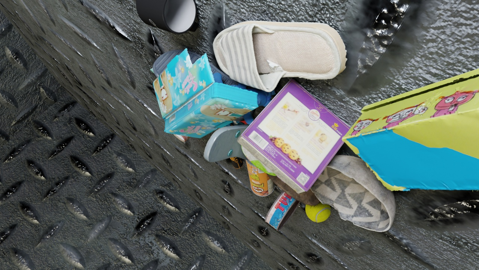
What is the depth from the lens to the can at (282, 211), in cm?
98.7
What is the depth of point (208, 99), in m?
0.618
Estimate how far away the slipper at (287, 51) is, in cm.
55.7
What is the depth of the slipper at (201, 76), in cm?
79.1
